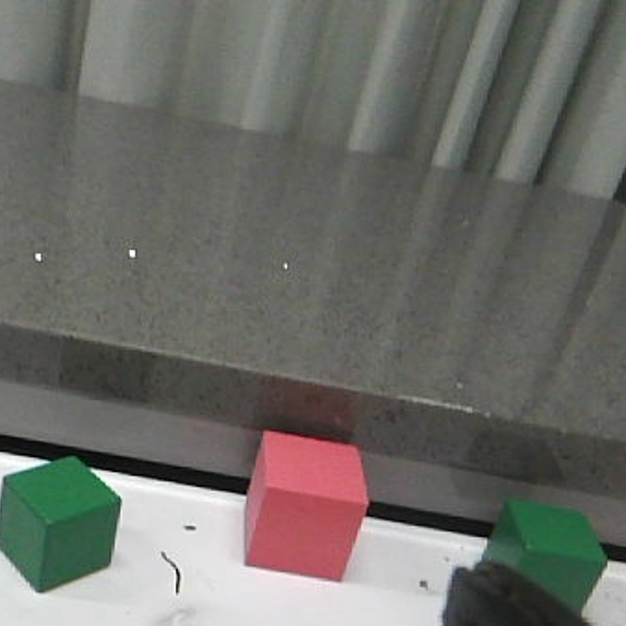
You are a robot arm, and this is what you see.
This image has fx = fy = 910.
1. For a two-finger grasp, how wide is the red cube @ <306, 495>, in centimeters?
6.7 centimetres
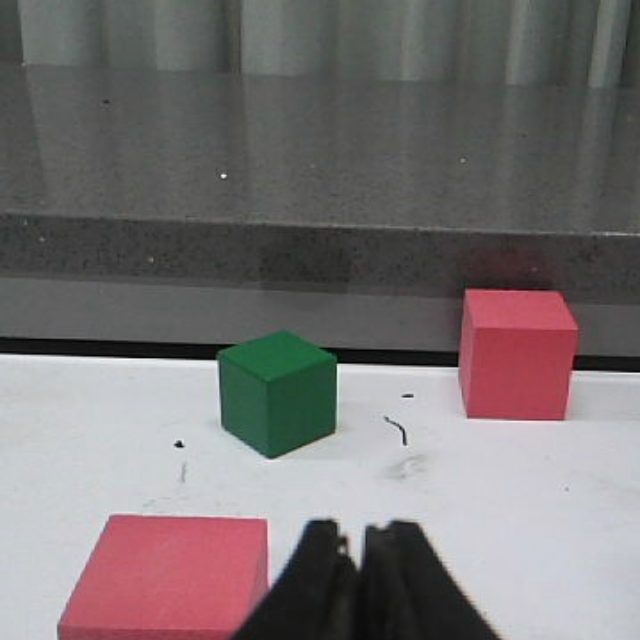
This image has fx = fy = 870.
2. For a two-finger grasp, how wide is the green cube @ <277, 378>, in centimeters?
6.4 centimetres
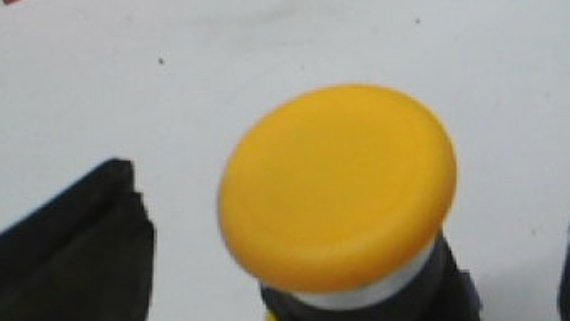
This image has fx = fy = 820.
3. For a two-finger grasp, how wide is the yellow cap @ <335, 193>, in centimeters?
3.6 centimetres
